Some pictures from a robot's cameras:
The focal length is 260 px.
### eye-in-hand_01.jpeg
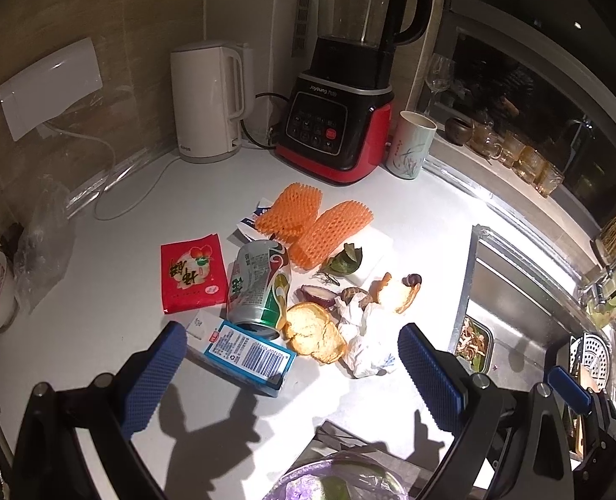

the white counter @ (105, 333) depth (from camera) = 25.9cm.
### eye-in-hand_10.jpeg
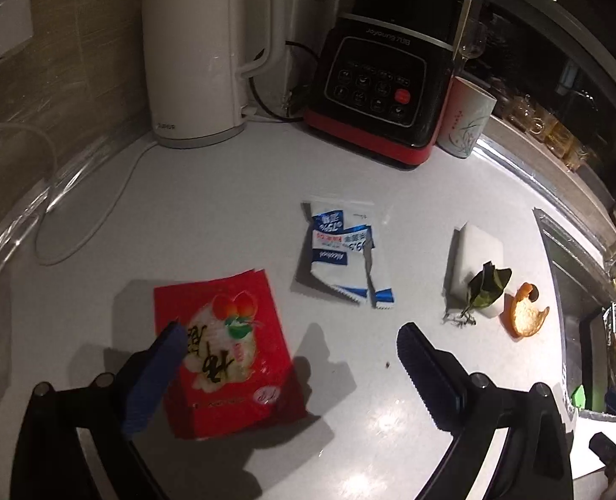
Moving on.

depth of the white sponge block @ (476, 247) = 23.8cm.
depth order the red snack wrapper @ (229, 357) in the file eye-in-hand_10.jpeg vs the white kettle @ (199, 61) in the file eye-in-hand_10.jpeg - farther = The white kettle.
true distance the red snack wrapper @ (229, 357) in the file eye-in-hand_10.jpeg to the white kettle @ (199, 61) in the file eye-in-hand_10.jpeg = 30.8cm.
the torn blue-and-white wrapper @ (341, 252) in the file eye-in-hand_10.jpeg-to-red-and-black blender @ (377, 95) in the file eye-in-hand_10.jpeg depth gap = 6.2cm.
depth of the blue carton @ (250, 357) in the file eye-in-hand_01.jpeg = 21.9cm.
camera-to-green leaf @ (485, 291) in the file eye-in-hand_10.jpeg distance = 19.0cm.
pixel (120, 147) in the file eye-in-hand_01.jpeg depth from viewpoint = 42.1cm.
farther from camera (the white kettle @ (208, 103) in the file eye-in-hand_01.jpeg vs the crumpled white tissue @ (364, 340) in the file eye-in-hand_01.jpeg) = The white kettle.
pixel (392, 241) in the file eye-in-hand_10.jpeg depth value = 25.2cm.
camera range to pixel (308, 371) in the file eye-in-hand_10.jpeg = 16.7cm.
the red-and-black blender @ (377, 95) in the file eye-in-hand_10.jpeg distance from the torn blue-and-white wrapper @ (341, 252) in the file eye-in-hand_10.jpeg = 21.5cm.
